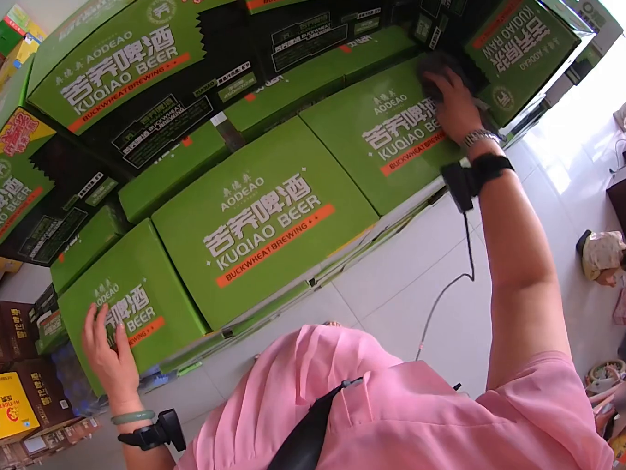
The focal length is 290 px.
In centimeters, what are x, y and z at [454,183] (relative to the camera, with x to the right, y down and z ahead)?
(20.0, -7.5, 36.2)

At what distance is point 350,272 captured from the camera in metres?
1.349

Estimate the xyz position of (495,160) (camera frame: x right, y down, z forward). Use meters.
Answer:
(0.245, -0.102, 0.314)

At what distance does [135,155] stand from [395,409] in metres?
0.467

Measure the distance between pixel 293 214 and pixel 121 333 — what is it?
318mm

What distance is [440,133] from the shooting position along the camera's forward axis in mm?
412

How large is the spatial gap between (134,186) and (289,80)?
1.046ft

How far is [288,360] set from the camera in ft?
1.185

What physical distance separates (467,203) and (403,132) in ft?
0.491

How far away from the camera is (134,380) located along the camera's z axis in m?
0.318

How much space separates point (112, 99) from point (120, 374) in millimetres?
380

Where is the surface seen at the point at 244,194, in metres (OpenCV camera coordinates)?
(-0.096, -0.058, 0.392)

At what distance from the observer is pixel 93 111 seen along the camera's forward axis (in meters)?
0.255

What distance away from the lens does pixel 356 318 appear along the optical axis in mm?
1406

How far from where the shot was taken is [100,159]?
1.069 ft

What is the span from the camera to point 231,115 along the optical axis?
425 millimetres

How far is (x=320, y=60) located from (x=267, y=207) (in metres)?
0.300

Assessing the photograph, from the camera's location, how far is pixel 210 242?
0.379m
